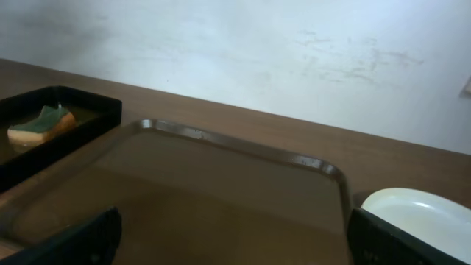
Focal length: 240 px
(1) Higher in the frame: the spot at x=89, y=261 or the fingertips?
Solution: the fingertips
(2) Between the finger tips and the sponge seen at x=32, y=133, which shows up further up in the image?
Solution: the sponge seen at x=32, y=133
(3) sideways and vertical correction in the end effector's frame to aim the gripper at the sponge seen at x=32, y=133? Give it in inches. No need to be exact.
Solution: left 13, down 4
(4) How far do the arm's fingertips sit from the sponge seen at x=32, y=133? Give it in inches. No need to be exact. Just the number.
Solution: 17
